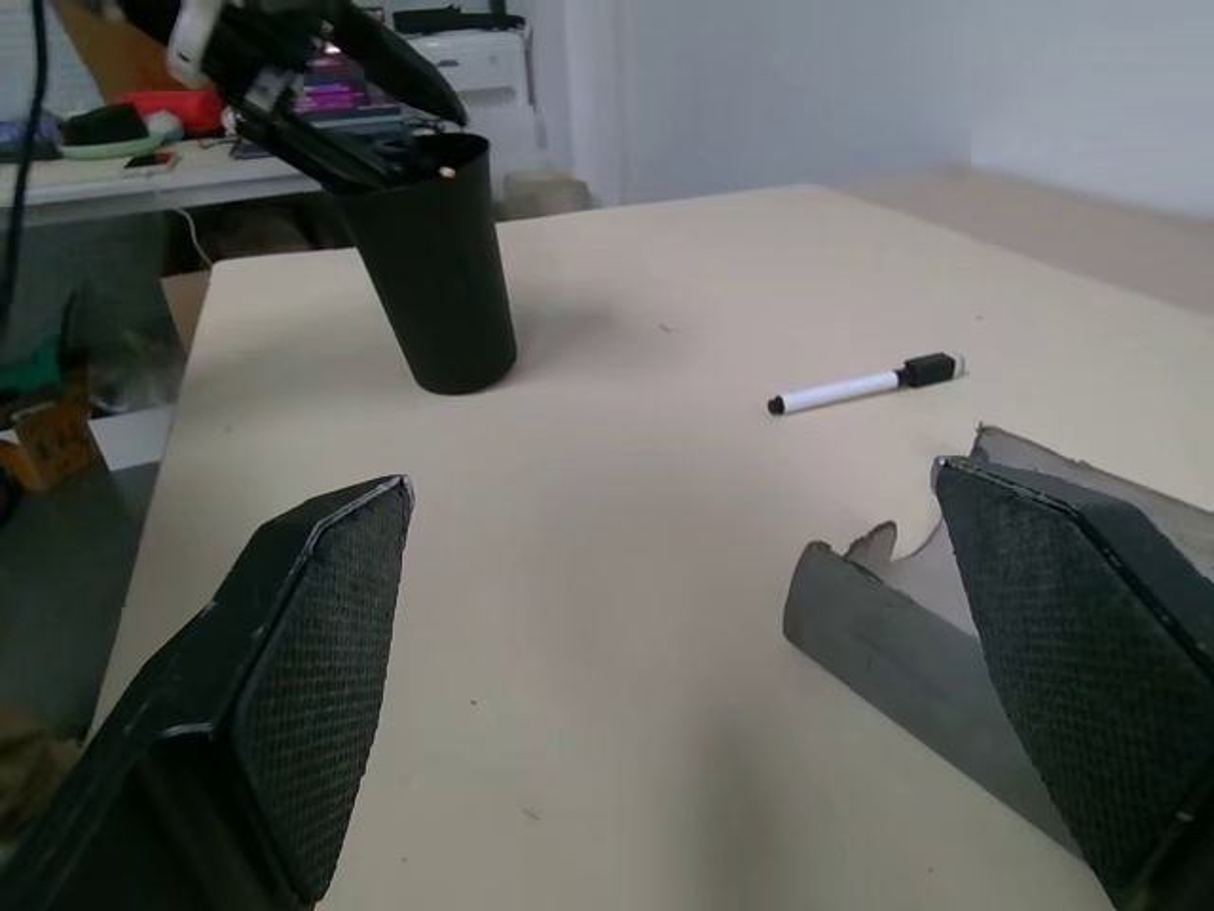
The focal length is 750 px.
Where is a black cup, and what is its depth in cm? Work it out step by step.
Location: (469, 342)
Edges: (370, 275), (499, 257)
Size in the image = sqrt((499 - 370)**2 + (275 - 257)**2) = 130 px
Actual size ~ 6.3 cm
Depth = focal length * actual size / size in the image = 750 * 6.3 / 130 = 36.3 cm
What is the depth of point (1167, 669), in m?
0.06
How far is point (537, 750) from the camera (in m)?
0.21
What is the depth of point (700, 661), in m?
0.23
